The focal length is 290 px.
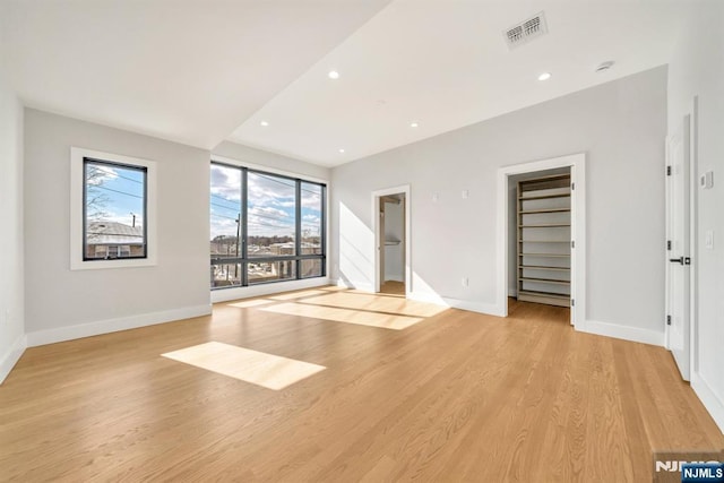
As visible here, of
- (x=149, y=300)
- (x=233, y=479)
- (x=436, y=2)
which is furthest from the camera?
(x=149, y=300)

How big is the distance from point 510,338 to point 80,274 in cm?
494

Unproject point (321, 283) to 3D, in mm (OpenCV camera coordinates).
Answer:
(-959, 999, 6852)

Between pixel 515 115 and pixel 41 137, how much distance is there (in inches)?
223

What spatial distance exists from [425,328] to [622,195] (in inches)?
104

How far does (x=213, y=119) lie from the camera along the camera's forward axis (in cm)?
332

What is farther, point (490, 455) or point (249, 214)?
point (249, 214)

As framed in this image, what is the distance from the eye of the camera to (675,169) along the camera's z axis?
8.64 feet

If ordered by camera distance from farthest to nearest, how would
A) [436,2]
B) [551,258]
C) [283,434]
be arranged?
[551,258], [436,2], [283,434]

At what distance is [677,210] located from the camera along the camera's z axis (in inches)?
104

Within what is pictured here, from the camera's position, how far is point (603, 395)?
1993 millimetres

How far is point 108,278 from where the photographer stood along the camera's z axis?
349 centimetres

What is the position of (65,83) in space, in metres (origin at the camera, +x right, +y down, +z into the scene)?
(-2.64, -1.41, 2.55)

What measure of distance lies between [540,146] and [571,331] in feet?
7.72

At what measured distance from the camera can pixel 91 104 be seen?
296 centimetres

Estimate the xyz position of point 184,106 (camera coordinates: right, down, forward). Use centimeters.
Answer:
(-186, -141, 301)

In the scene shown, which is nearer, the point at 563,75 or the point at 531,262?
the point at 563,75

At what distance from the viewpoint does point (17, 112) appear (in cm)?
277

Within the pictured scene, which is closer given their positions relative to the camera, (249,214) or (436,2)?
(436,2)

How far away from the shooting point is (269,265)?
5.97 m

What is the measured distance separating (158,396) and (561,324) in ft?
14.1

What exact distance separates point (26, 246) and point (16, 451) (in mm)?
2504

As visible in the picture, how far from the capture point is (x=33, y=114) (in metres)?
3.04
